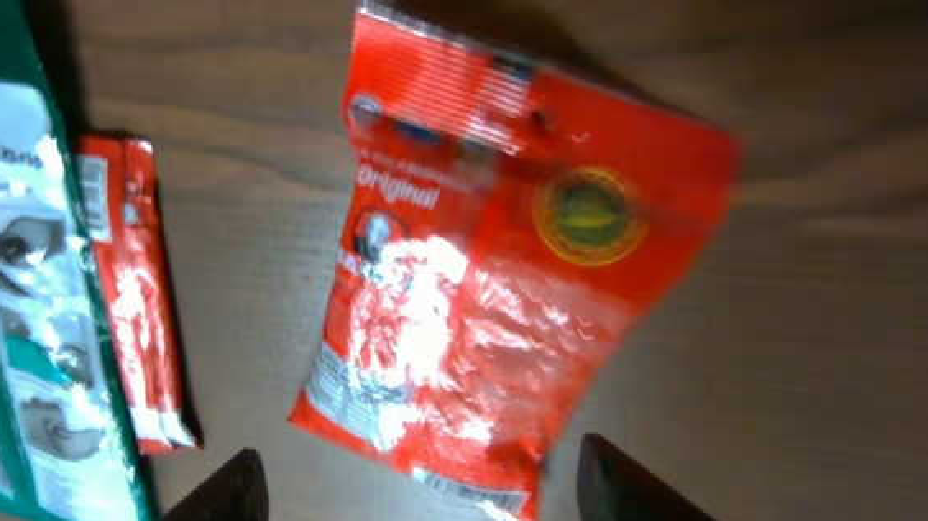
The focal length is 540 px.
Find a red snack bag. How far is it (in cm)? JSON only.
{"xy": [539, 199], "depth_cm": 14.8}
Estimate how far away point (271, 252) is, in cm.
20.7
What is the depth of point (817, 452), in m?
0.185
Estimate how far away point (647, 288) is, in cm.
14.9
